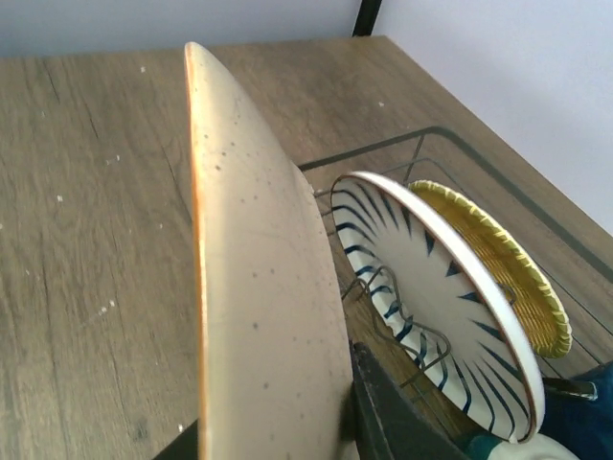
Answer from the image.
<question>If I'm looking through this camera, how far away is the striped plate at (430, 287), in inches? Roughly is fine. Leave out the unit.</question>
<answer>10</answer>
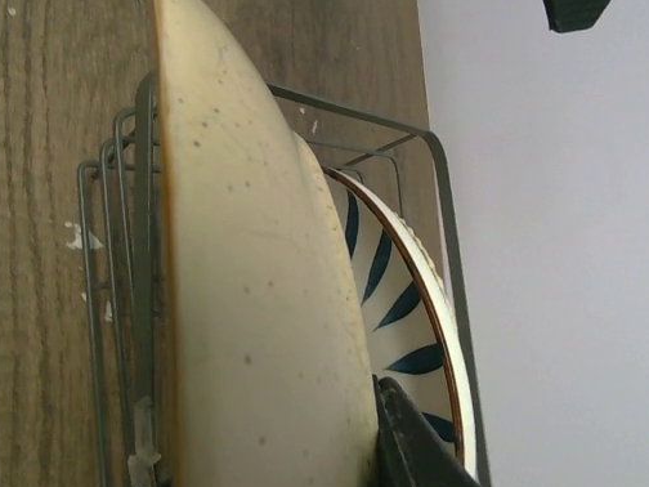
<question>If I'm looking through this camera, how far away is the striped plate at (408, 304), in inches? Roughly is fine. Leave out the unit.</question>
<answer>7</answer>
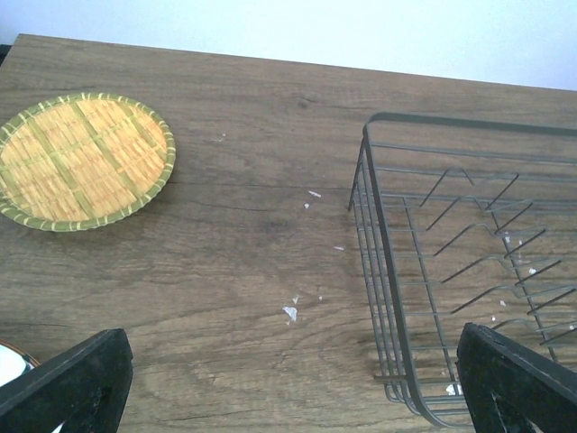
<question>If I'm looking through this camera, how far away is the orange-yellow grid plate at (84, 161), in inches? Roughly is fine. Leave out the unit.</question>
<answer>15</answer>
